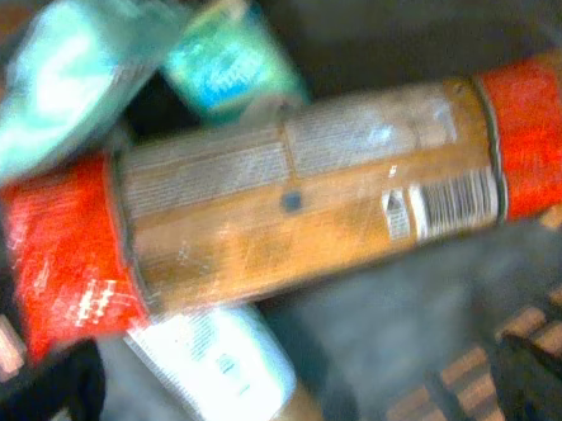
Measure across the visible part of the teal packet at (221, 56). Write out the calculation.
Real span: about 5.5 cm
Opposite edges: (196, 15), (258, 118)
Span in the image = sqrt((258 - 196)^2 + (118 - 15)^2) = 120 px
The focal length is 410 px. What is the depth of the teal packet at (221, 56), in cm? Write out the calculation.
Depth = focal length * real span / span in the image = 410 * 5.5 / 120 = 18.8 cm
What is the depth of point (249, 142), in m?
0.19
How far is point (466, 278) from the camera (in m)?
0.24
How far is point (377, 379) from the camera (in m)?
0.24
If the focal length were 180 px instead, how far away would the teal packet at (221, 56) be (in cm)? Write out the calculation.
Depth = focal length * real span / span in the image = 180 * 5.5 / 120 = 8.2 cm
